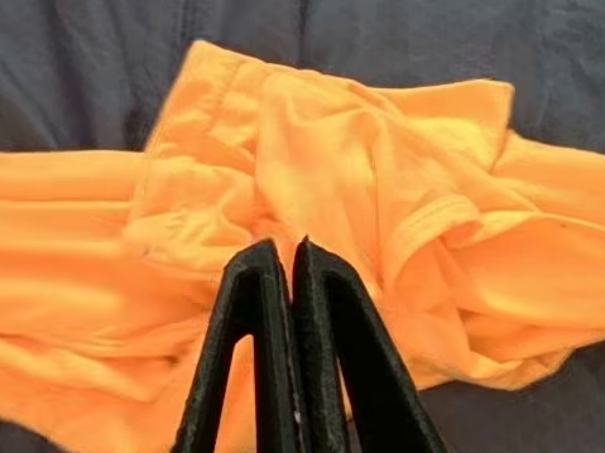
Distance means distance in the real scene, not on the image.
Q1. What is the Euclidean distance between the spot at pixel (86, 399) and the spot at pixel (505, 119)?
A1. ~0.233 metres.

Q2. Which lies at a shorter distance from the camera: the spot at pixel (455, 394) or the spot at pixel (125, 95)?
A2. The spot at pixel (455, 394).

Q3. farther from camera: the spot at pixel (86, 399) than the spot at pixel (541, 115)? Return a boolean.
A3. False

